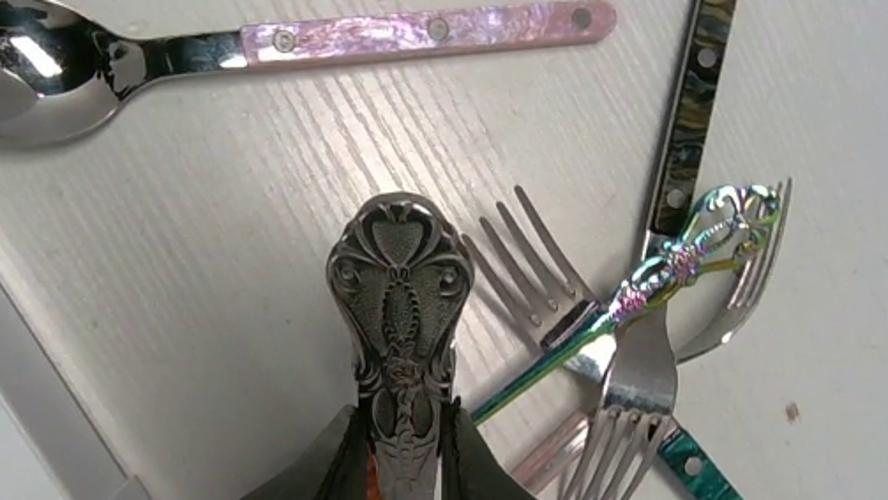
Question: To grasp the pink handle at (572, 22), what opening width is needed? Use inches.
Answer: 0.5 in

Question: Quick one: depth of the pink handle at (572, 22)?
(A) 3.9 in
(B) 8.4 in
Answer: (B)

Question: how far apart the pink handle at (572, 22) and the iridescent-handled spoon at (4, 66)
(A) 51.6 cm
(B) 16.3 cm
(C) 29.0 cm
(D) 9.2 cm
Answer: (B)

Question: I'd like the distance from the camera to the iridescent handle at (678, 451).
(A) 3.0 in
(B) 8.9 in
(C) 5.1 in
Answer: (B)

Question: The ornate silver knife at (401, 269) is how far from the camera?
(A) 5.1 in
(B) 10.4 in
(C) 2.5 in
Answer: (A)

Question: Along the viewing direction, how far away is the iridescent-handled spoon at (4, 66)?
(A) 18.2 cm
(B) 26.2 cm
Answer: (A)

